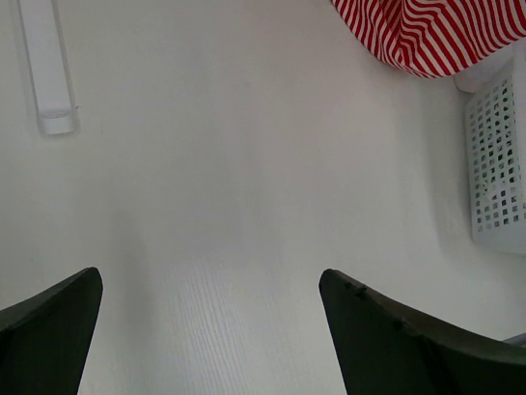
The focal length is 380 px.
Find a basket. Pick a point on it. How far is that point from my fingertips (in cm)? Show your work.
Where the fingertips would meet: pixel (213, 276), depth ≈ 14.9 cm
Basket: pixel (497, 108), depth ≈ 41.8 cm
Ahead = object depth − fingertip depth = 41.8 − 14.9 = 26.9 cm
Right of the fingertips ≈ 31.5 cm
Down from the fingertips ≈ -15.3 cm
Total distance = √(ahead² + right² + down²) = √(26.9² + 31.5² + (-15.3)²) = 44.2 cm
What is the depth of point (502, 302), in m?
0.453
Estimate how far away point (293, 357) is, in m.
0.377
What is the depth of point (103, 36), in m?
0.388
